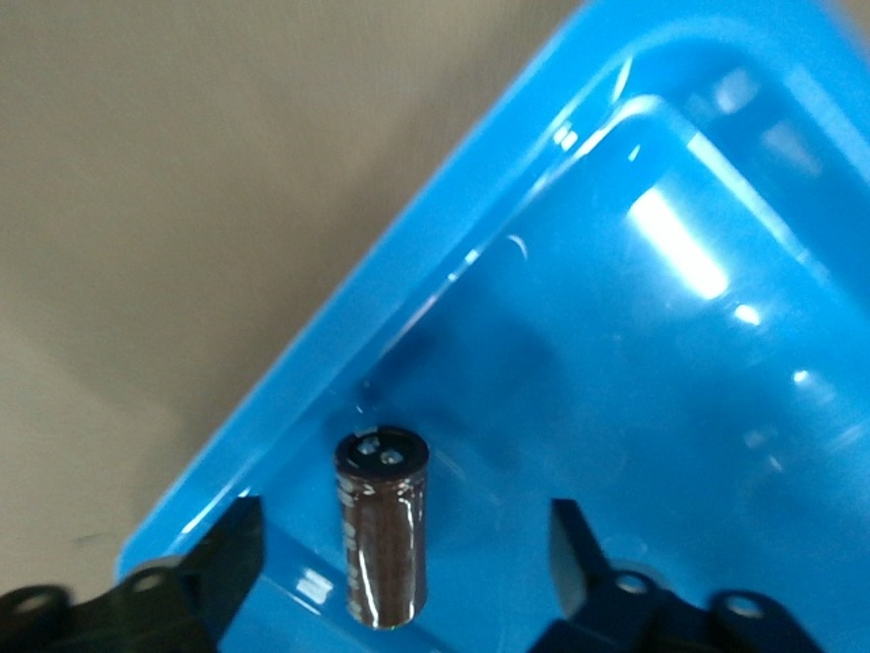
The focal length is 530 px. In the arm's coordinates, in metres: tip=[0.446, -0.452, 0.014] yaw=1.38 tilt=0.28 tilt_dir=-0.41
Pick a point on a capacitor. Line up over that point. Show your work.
Capacitor: pixel (382, 525)
Going straight down, the gripper lands at: (406, 531)
Offset right in the image ≈ -0.007 m
Offset up in the image ≈ 0.006 m
Image right, in the arm's axes = (cos(yaw), sin(yaw)) = (cos(1.38), sin(1.38)) = (0.190, 0.982)
Image up, in the arm's axes = (-sin(yaw), cos(yaw)) = (-0.982, 0.190)
Move = offset right × image right + offset up × image up = -0.007 × (0.190, 0.982) + 0.006 × (-0.982, 0.190) = (-0.007, -0.006) m
New position = tip + move = (0.446, -0.452) + (-0.007, -0.006) = (0.439, -0.458) m
Distance to move = √((-0.007)² + (-0.006)²) = 0.009 m
Lined up to begin with (within 0.02 m)? 0.009 < 0.02, so yes
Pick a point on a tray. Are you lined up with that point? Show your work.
Tray: pixel (273, 410)
Going straight down, the gripper lands at: (406, 531)
Offset right in the image ≈ -0.034 m
Offset up in the image ≈ 0.047 m
Image right, in the arm's axes = (cos(yaw), sin(yaw)) = (cos(1.38), sin(1.38)) = (0.190, 0.982)
Image up, in the arm's axes = (-sin(yaw), cos(yaw)) = (-0.982, 0.190)
Move = offset right × image right + offset up × image up = -0.034 × (0.190, 0.982) + 0.047 × (-0.982, 0.190) = (-0.053, -0.024) m
New position = tip + move = (0.446, -0.452) + (-0.053, -0.024) = (0.393, -0.476) m
Distance to move = √((-0.053)² + (-0.024)²) = 0.058 m
Lined up (within 0.02 m)? 0.058 ≥ 0.02, so no
